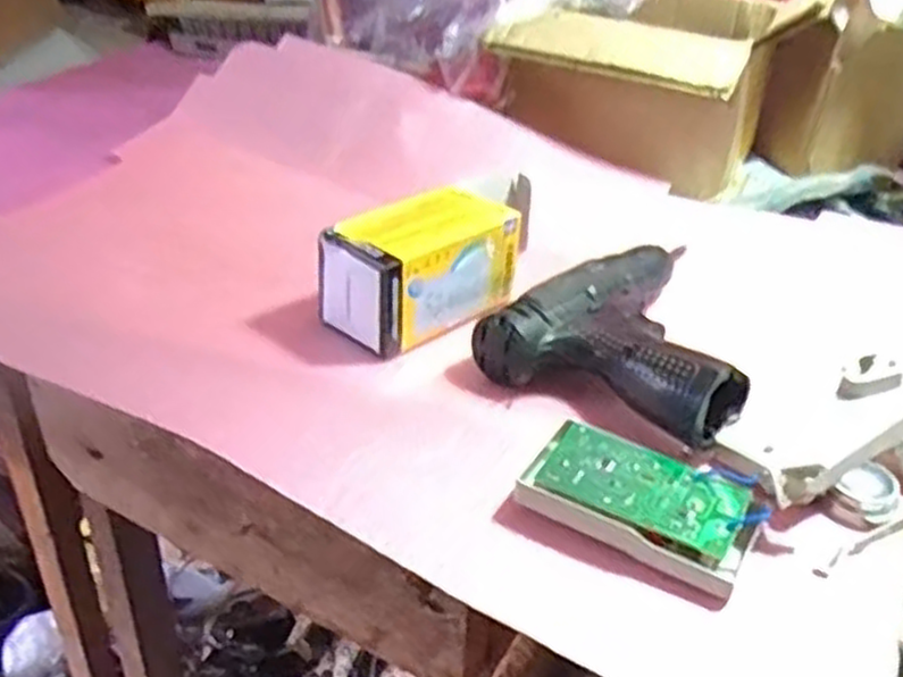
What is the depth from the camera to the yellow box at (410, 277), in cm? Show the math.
Edge pixels: (318, 303), (528, 233)
True size across the view ≈ 14.5 cm
Size in the image = √((528 − 318)² + (303 − 233)²) = 221 px
Focal length ≈ 870 px
Depth = focal length × true size ÷ size in the image = 870 × 14.5 ÷ 221 = 57.1 cm
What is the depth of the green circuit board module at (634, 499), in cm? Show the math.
Edge pixels: (537, 454), (746, 550)
True size across the view ≈ 11.7 cm
Size in the image = √((746 − 537)² + (550 − 454)²) = 230 px
Depth = focal length × true size ÷ size in the image = 870 × 11.7 ÷ 230 = 44.3 cm
